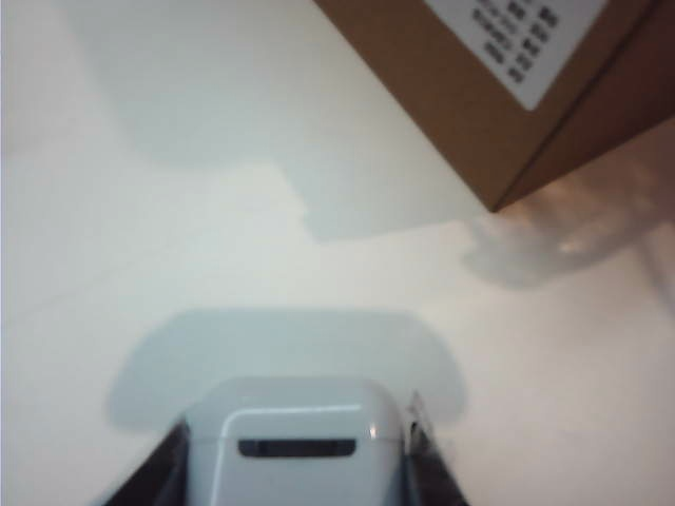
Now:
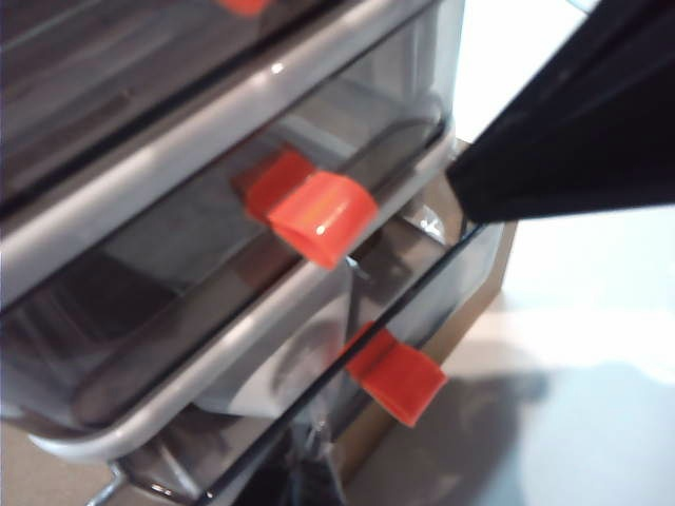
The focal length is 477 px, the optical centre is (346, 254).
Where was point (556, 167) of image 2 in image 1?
out of view
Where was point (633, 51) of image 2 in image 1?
out of view
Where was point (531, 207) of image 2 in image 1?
out of view
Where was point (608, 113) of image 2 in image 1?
out of view
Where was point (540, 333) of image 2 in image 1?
out of view
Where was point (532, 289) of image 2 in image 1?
out of view
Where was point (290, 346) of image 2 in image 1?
out of view
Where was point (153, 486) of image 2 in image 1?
out of view
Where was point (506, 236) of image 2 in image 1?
out of view
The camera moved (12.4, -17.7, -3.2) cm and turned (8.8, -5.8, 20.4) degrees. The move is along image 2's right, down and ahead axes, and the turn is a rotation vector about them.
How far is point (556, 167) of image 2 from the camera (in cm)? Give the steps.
Match in image 1: out of view, so can't triangulate
Estimated depth ~ 8.4 cm
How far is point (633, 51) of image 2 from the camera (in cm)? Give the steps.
Match in image 1: out of view, so can't triangulate
Estimated depth ~ 7.4 cm
